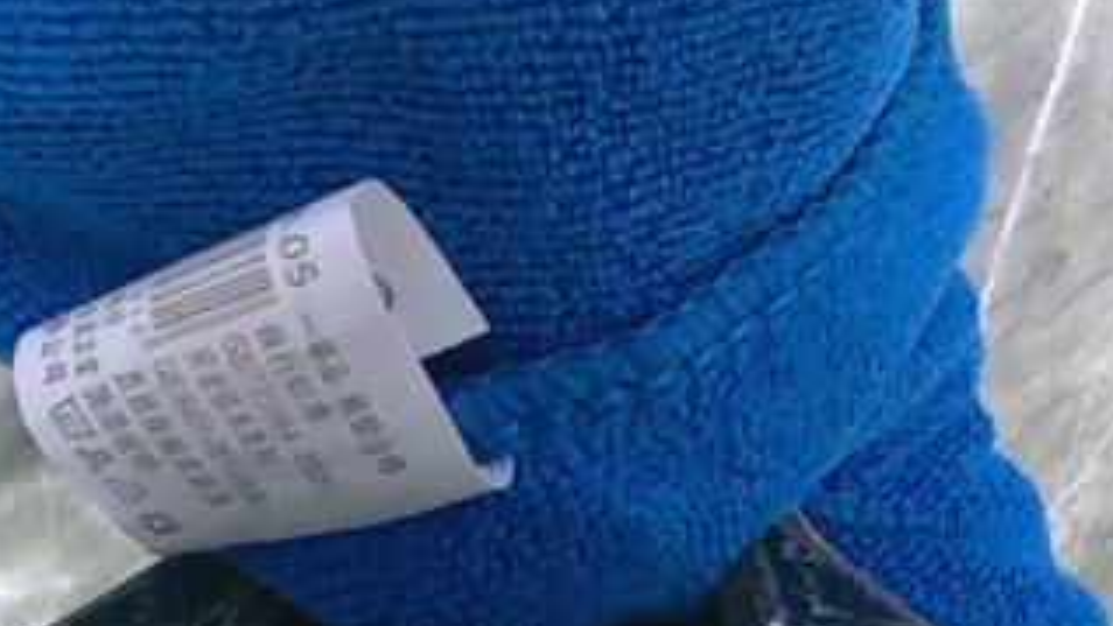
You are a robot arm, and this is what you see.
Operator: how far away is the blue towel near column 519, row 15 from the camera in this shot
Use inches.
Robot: 3.5 in
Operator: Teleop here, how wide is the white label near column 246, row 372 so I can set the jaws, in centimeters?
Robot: 2.9 cm
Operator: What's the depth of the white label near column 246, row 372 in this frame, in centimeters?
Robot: 9.5 cm
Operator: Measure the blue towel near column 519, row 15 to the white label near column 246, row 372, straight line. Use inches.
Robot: 1.1 in
